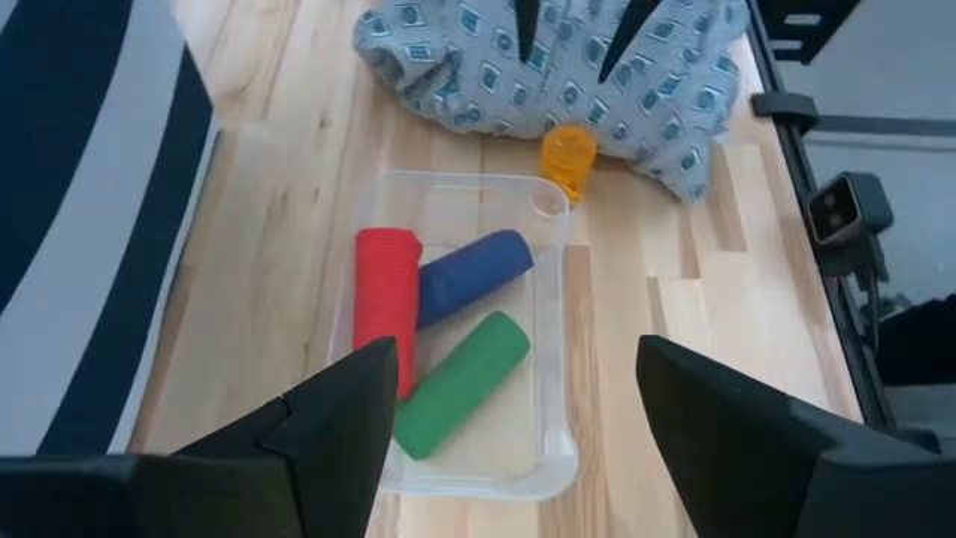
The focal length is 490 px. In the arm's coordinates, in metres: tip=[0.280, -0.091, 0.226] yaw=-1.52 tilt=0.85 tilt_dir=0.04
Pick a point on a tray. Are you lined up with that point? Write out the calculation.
Tray: pixel (553, 372)
Going straight down, the gripper lands at: (493, 478)
Offset right in the picture ~ 0.045 m
Offset up in the picture ~ 0.071 m
Picture right, in the arm's axes = (cos(yaw), sin(yaw)) = (cos(-1.52), sin(-1.52)) = (0.051, -0.999)
Picture up, in the arm's axes = (-sin(yaw), cos(yaw)) = (0.999, 0.051)
Move = offset right * picture right + offset up * picture up = 0.045 * (0.051, -0.999) + 0.071 * (0.999, 0.051) = (0.073, -0.041) m
Target = tip + move = (0.280, -0.091) + (0.073, -0.041) = (0.353, -0.132) m
Length of the move = sqrt(0.073**2 + (-0.041)**2) = 0.084 m
Lined up (within 0.02 m)? 0.084 >= 0.02, so no
